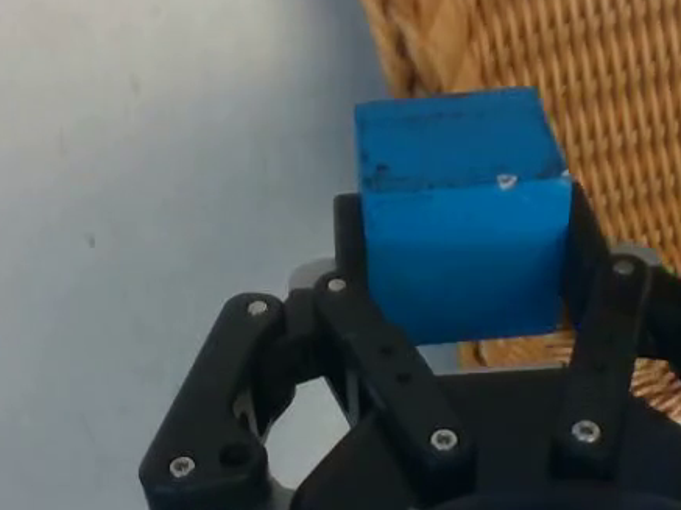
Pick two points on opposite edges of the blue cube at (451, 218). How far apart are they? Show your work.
Physical span ≈ 4.2 cm
Edge pixels: (364, 227), (571, 207)
Span in the image = √((571 − 364)² + (227 − 207)²) = 208 px
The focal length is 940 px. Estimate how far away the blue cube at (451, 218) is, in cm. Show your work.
Distance = focal length × physical span / span in the image = 940 × 4.2 / 208 = 19.0 cm
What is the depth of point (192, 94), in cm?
35.5
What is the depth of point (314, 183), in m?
0.383
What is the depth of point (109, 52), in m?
0.342
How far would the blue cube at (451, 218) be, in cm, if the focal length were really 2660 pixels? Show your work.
Distance = focal length × physical span / span in the image = 2660 × 4.2 / 208 = 53.7 cm
